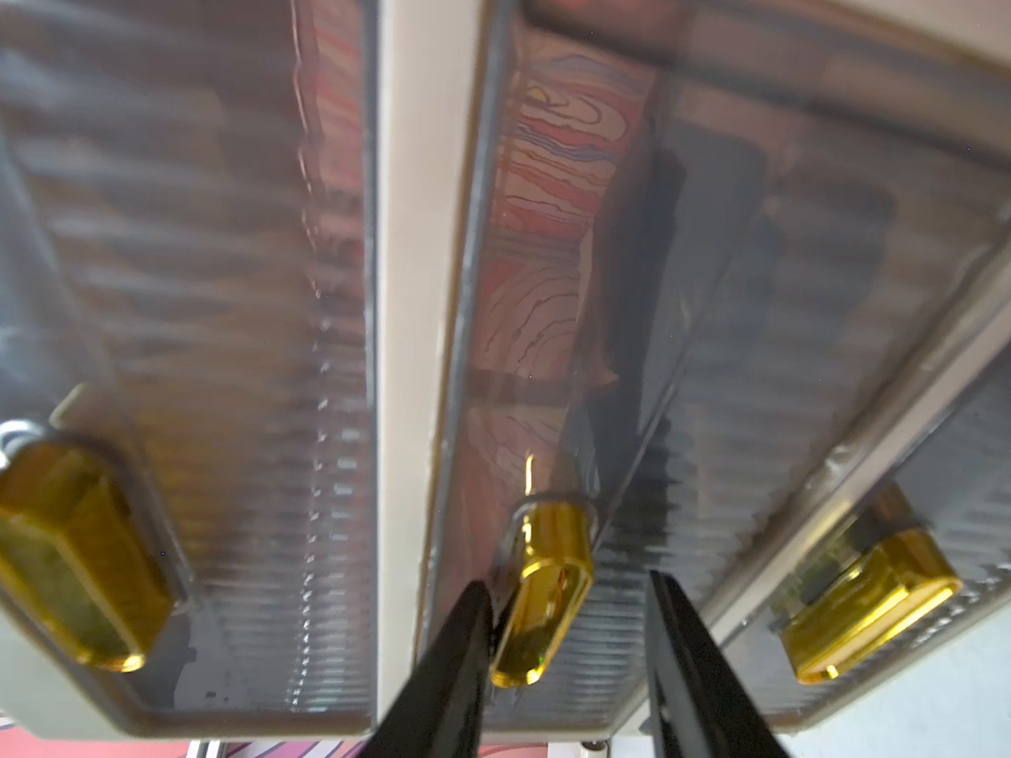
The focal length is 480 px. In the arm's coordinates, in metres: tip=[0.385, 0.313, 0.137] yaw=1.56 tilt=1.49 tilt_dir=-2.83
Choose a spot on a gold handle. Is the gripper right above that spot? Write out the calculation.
Gold handle: at (48, 533)
Where the gripper would land: (577, 603)
Gap right in the image ≈ 0.020 m, after correcting for the viewing angle (in raw pixels, the point is left of the landing spot)
Gap up in the image ≈ -0.004 m
Image right, in the arm's axes = (cos(yaw), sin(yaw)) = (cos(1.56), sin(1.56)) = (0.011, 1.000)
Image up, in the arm's axes = (-sin(yaw), cos(yaw)) = (-1.000, 0.011)
Move = gap right × image right + gap up × image up = 0.020 × (0.011, 1.000) + (-0.004) × (-1.000, 0.011) = (0.004, 0.020) m
Target = tip + move = (0.385, 0.313) + (0.004, 0.020) = (0.389, 0.333) m
Length of the move = √(0.004² + 0.020²) = 0.02040 m
Lined up (within 0.02 m)? 0.02040 ≥ 0.02, so no
